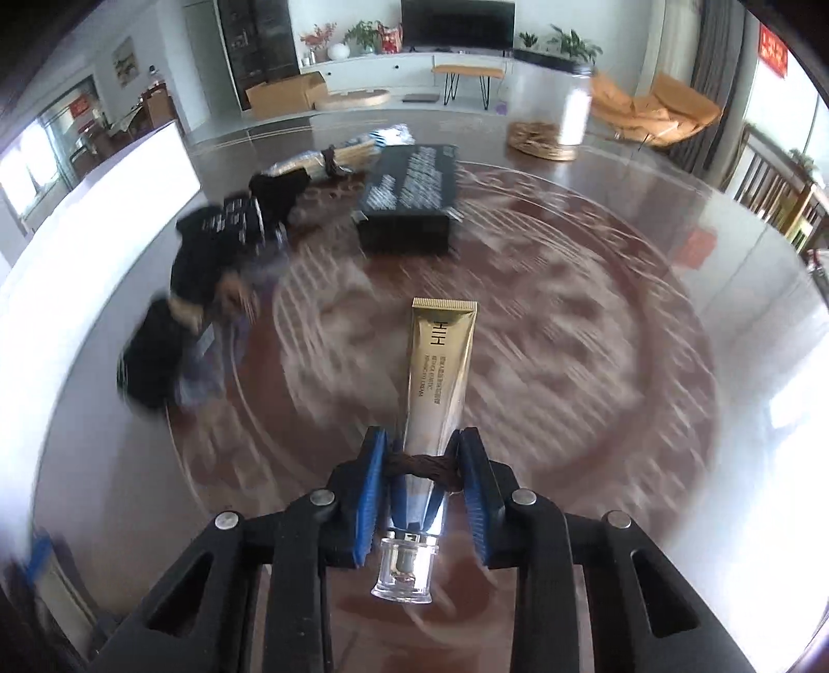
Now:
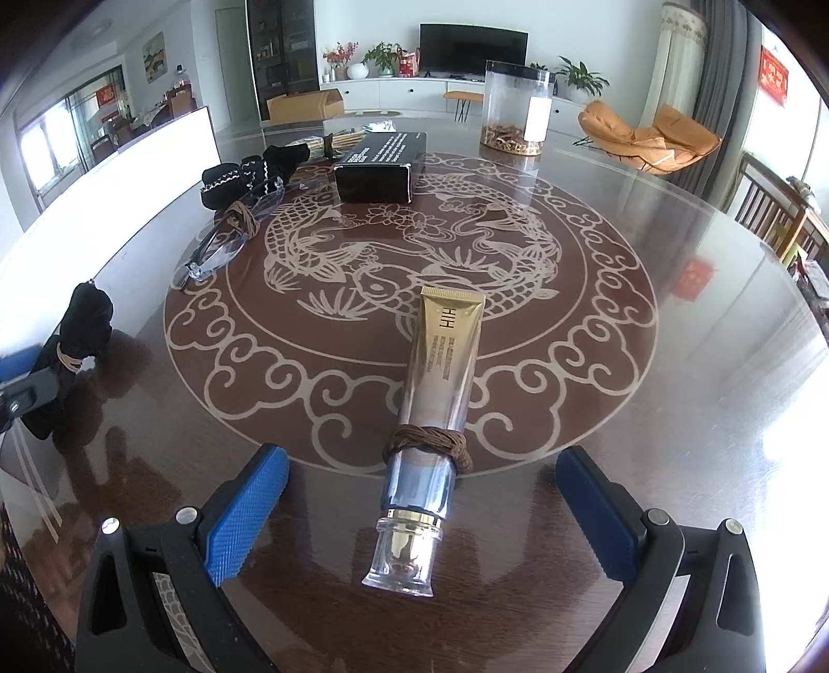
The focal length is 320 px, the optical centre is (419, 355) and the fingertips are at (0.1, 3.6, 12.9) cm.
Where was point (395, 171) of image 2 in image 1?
[435, 220]
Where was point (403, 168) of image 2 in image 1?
[446, 215]
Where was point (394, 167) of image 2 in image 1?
[435, 216]
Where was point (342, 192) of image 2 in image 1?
[364, 243]
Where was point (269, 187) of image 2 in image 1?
[267, 237]
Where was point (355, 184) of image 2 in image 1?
[378, 228]
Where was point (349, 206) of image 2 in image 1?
[376, 264]
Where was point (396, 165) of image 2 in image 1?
[437, 213]
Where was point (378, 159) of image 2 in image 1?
[412, 202]
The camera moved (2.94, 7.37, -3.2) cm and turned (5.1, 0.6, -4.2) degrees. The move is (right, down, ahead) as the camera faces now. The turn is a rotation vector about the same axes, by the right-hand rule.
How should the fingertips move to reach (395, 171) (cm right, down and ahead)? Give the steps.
In image 1: (435, 220)
Lens distortion: too large to triangulate
Depth ~ 20.4 cm
Right of the camera ~ -1.8 cm
Down from the camera ~ -13.3 cm
From the fingertips = (right, down, depth) - fingertips = (-1.8, -13.3, 20.4) - (0.1, 3.6, 12.9) = (-1.9, -16.9, 7.5) cm
Between the fingers? no
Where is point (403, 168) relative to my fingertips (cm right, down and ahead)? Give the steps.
In image 1: (446, 215)
Lens distortion: too large to triangulate
Depth ~ 20.2 cm
Right of the camera ~ -1.1 cm
Down from the camera ~ -13.5 cm
From the fingertips = (right, down, depth) - fingertips = (-1.1, -13.5, 20.2) - (0.1, 3.6, 12.9) = (-1.2, -17.1, 7.3) cm
Between the fingers? no
